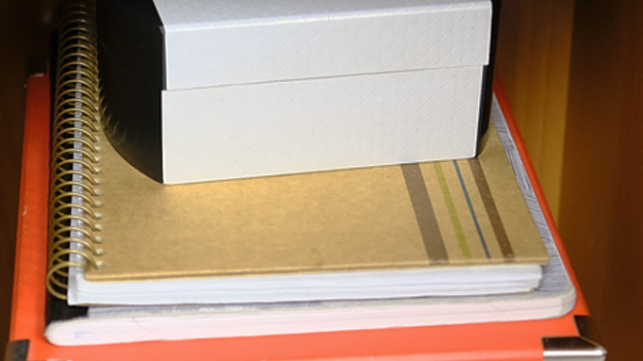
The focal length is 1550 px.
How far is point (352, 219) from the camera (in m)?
0.67
